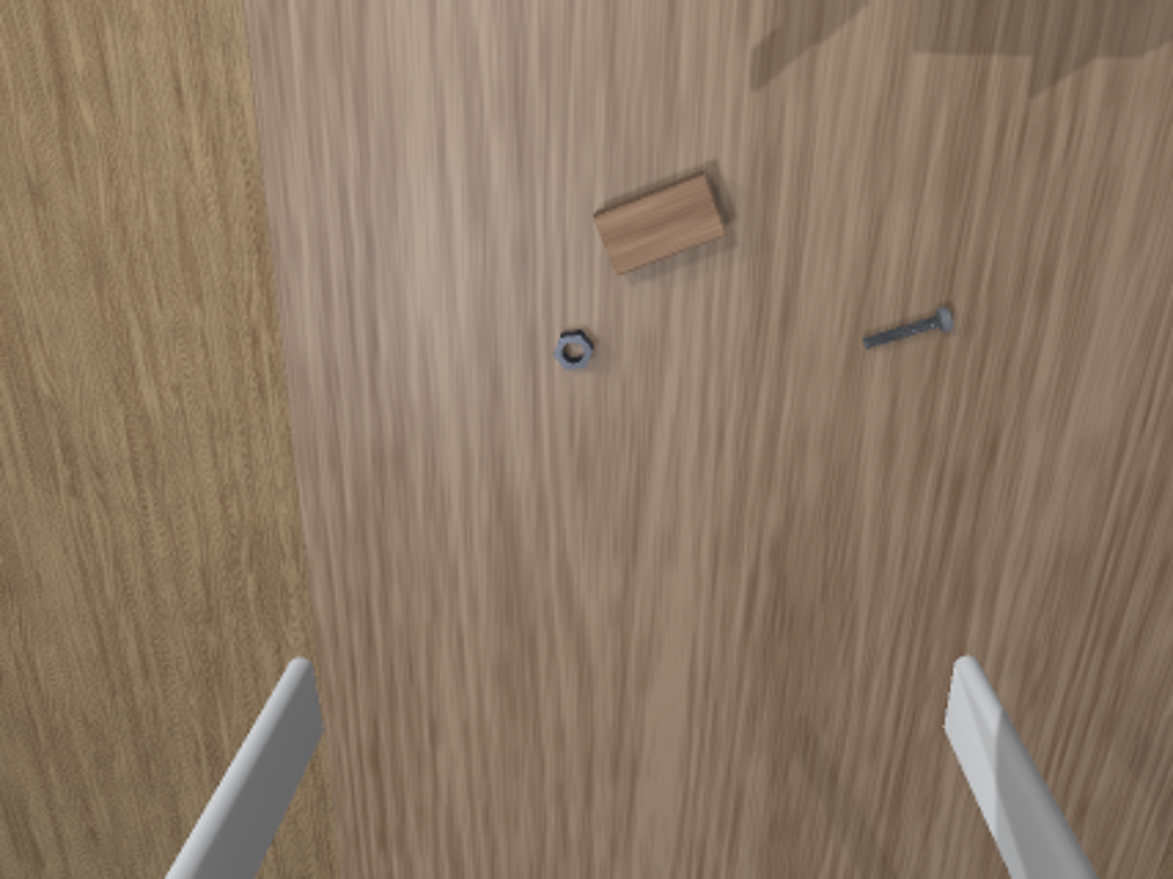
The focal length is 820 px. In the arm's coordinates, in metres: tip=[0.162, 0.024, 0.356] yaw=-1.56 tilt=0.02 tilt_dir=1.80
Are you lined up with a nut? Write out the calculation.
Nut: pixel (572, 339)
Where the gripper would land: (650, 261)
Error right in the picture: about -0.035 m
Error up in the picture: about -0.035 m
Picture right, in the arm's axes = (cos(yaw), sin(yaw)) = (cos(-1.56), sin(-1.56)) = (0.011, -1.000)
Picture up, in the arm's axes = (-sin(yaw), cos(yaw)) = (1.000, 0.011)
Move = error right * picture right + error up * picture up = -0.035 * (0.011, -1.000) + (-0.035) * (1.000, 0.011) = (-0.035, 0.035) m
Goal = tip + move = (0.162, 0.024) + (-0.035, 0.035) = (0.127, 0.059) m
Distance to move = sqrt((-0.035)^2 + 0.035^2) = 0.049 m
Lined up (within 0.02 m)? 0.049 >= 0.02, so no
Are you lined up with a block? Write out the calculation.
Block: pixel (660, 223)
Where the gripper would land: (650, 261)
Error right in the picture: about 0.004 m
Error up in the picture: about 0.021 m
Picture right, in the arm's axes = (cos(yaw), sin(yaw)) = (cos(-1.56), sin(-1.56)) = (0.011, -1.000)
Picture up, in the arm's axes = (-sin(yaw), cos(yaw)) = (1.000, 0.011)
Move = error right * picture right + error up * picture up = 0.004 * (0.011, -1.000) + 0.021 * (1.000, 0.011) = (0.021, -0.004) m
Goal = tip + move = (0.162, 0.024) + (0.021, -0.004) = (0.183, 0.020) m
Distance to move = sqrt(0.021^2 + (-0.004)^2) = 0.021 m
Lined up (within 0.02 m)? 0.021 >= 0.02, so no
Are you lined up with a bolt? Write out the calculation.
Bolt: pixel (907, 330)
Where the gripper would land: (650, 261)
Error right in the picture: about 0.118 m
Error up in the picture: about -0.028 m
Picture right, in the arm's axes = (cos(yaw), sin(yaw)) = (cos(-1.56), sin(-1.56)) = (0.011, -1.000)
Picture up, in the arm's axes = (-sin(yaw), cos(yaw)) = (1.000, 0.011)
Move = error right * picture right + error up * picture up = 0.118 * (0.011, -1.000) + (-0.028) * (1.000, 0.011) = (-0.027, -0.118) m
Goal = tip + move = (0.162, 0.024) + (-0.027, -0.118) = (0.135, -0.094) m
Distance to move = sqrt((-0.027)^2 + (-0.118)^2) = 0.121 m
Lined up (within 0.02 m)? 0.121 >= 0.02, so no
